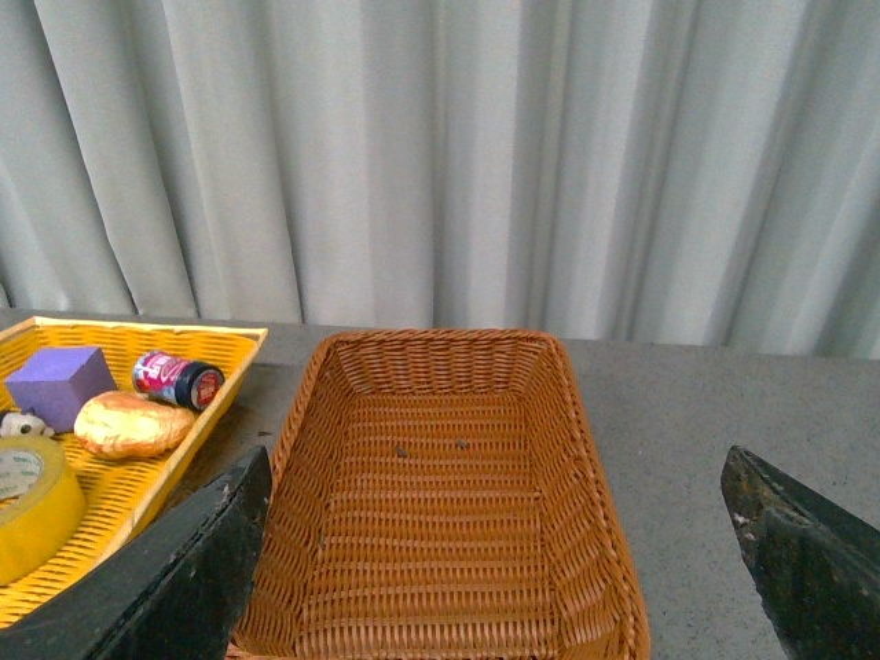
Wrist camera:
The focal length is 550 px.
TCP correction for the tape (millimeters; count left and down as positive)	298, 228
the brown basket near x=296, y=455 L/R of the jaws	left
the brown basket offset from the jaw tips along pointing direction (millimeters)	240
the tape camera range (millimeters)	375
